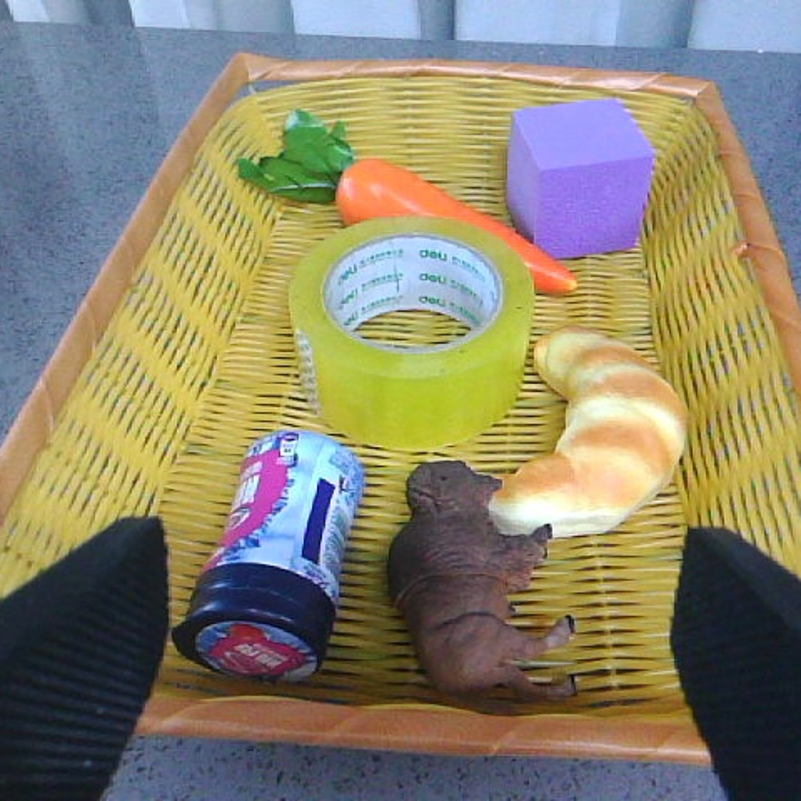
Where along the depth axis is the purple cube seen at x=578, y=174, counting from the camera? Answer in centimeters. 41.3
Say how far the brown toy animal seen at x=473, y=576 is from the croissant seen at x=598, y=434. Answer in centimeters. 7.7
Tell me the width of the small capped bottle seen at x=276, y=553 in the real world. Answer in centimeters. 4.2
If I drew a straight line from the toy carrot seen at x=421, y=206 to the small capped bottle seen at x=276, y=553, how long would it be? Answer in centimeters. 22.8
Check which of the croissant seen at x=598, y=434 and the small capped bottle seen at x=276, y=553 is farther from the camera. croissant
